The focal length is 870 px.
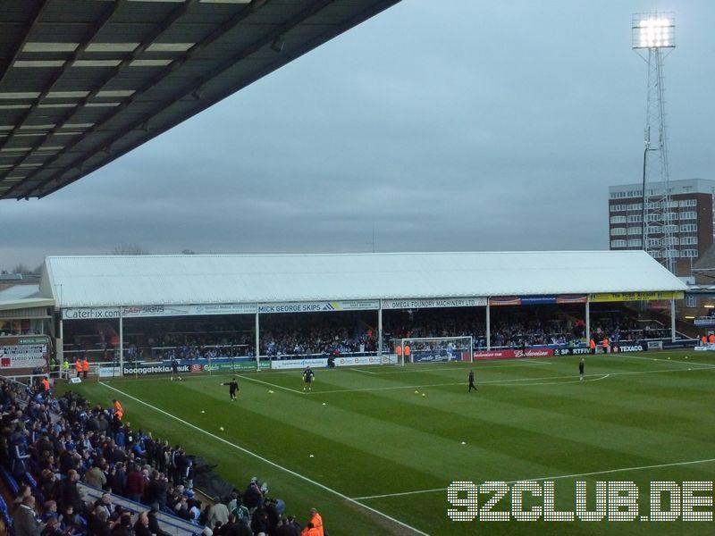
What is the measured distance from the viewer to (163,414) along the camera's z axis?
113 feet

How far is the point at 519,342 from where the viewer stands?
58.7m

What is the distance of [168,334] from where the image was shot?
54969mm

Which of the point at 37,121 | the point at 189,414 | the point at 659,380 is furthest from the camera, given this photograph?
the point at 659,380

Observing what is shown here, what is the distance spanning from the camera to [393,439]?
27531 mm

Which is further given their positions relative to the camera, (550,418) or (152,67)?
(550,418)

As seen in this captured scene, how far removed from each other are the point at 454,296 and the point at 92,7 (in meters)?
44.0

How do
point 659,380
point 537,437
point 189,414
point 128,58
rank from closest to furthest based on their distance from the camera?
point 128,58
point 537,437
point 189,414
point 659,380

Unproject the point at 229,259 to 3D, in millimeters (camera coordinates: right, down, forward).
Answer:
(-8545, -566, 57688)

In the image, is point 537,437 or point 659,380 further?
point 659,380

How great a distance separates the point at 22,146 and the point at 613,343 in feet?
141

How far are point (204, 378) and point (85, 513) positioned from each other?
33.8m

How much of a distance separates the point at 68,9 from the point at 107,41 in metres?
2.05

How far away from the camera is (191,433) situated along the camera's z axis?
29703 mm

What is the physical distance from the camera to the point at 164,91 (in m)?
20.2

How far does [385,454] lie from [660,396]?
54.5 feet

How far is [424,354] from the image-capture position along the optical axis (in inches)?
2136

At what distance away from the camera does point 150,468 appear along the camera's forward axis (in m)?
19.3

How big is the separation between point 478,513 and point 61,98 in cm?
1355

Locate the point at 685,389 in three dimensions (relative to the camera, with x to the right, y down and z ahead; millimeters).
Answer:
(14795, 5455, 39000)

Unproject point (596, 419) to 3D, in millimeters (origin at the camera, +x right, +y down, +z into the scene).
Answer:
(8517, 5397, 30844)

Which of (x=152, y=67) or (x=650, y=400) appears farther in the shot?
(x=650, y=400)

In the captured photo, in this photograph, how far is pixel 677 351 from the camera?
5884 cm
